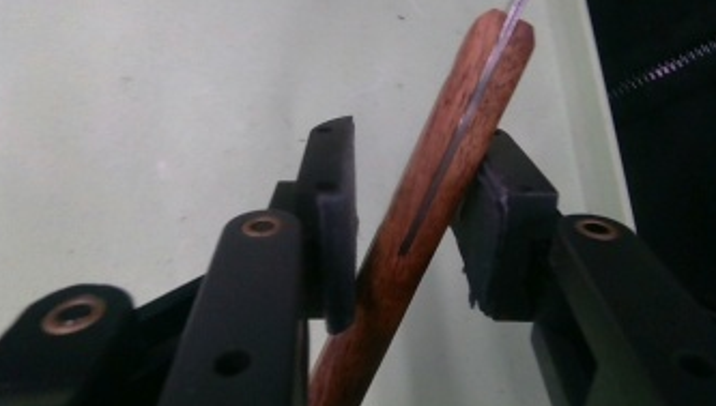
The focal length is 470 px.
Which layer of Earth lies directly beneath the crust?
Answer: The mantle lies directly beneath Earth's crust.
From this vantage point, how far off is the point at (x=130, y=153)?
Answer: 174 mm
What's the distance from my viewpoint to the wooden handle near (x=437, y=207)?
Answer: 88 mm
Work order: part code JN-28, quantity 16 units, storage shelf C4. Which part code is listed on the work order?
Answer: The part code listed is JN-28.
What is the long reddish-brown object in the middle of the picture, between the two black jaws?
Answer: A wooden handle
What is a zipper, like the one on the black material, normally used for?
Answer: It is used to fasten and unfasten two edges of fabric, such as on a jacket or bag.
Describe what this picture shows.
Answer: Two black gripper jaws are positioned around a reddish-brown wooden handle with a thin metal strip set into it, above a pale surface with black zippered material at the right.
